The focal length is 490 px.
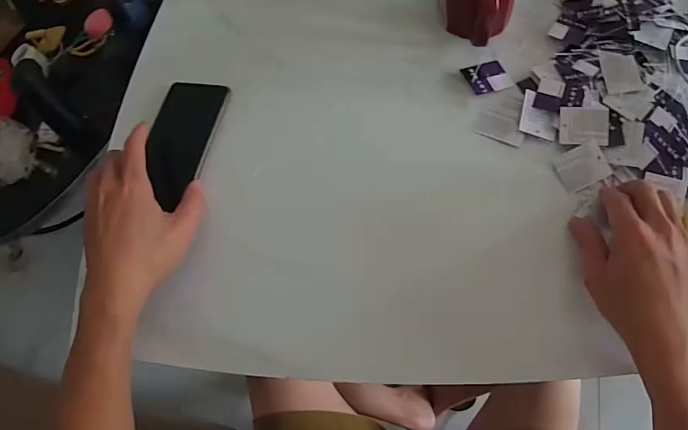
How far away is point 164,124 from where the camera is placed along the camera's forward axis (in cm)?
47.1

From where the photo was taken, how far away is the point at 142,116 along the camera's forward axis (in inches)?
18.65

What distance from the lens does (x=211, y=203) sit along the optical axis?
420 mm

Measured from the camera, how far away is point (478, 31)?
0.41 m

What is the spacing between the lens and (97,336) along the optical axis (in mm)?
326

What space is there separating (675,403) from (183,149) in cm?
48.0

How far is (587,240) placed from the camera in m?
0.35

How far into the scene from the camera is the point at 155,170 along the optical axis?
47.0cm

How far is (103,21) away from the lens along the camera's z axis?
881 millimetres

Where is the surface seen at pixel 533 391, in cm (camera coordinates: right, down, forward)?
(24.0, 23.4, 56.9)

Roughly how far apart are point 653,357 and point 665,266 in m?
0.07

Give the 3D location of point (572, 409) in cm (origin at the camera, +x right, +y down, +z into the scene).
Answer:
(29.3, 26.5, 55.7)

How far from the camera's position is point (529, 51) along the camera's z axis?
0.44 meters

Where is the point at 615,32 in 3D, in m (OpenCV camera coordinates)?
(0.270, -0.190, 0.412)
